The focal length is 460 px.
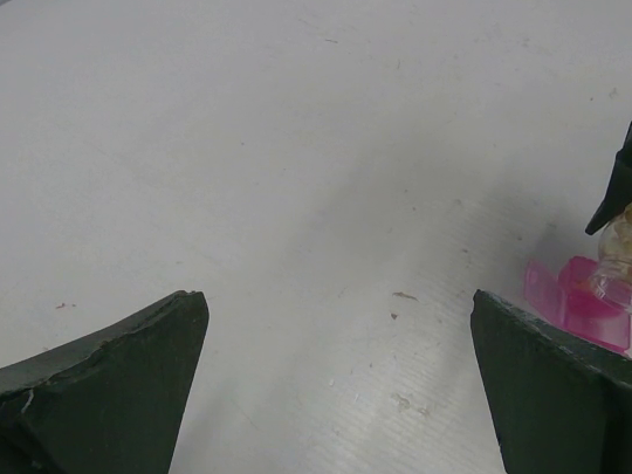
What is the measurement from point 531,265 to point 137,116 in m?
0.324

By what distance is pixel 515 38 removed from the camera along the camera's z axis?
1.443 feet

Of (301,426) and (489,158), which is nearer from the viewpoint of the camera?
(301,426)

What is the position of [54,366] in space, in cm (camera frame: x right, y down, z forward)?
(-4.8, 2.4, 8.5)

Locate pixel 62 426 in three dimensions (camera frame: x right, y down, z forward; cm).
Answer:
(-4.2, 3.1, 7.6)

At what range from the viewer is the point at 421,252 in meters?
0.314

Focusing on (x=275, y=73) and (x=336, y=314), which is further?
(x=275, y=73)

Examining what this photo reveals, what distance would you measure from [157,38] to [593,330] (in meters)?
0.428

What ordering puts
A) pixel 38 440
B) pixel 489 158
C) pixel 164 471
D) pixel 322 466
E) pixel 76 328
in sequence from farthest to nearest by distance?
pixel 489 158 > pixel 76 328 > pixel 322 466 > pixel 164 471 > pixel 38 440

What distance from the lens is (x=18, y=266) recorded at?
306 millimetres

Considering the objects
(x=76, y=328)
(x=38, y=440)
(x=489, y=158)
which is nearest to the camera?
(x=38, y=440)

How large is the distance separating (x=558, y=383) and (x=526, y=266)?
241mm

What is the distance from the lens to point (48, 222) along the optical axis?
32.4cm

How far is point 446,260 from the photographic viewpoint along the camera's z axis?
310mm

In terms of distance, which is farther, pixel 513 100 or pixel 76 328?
pixel 513 100

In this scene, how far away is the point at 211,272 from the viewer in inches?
12.00

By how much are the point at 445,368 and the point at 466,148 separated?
182mm

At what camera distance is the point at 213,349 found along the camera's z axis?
0.277 m

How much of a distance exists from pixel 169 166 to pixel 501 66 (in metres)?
0.308

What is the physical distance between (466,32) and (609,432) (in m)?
0.450

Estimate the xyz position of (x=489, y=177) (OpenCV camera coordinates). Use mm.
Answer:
(134, -46, 349)

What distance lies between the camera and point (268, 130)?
0.372 m

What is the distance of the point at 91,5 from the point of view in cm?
45.8
